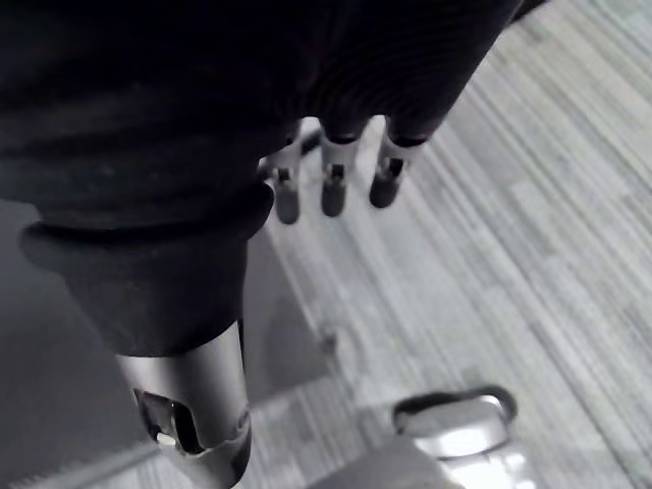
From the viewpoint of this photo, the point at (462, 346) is 54 cm away.
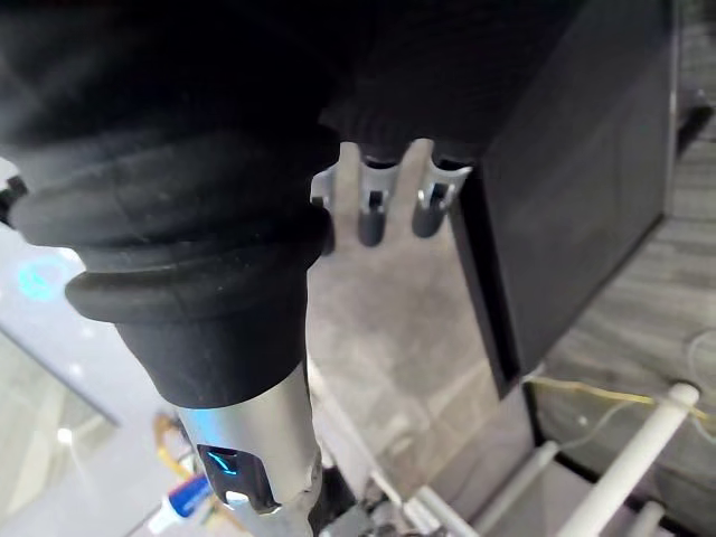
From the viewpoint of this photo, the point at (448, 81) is 7 cm away.
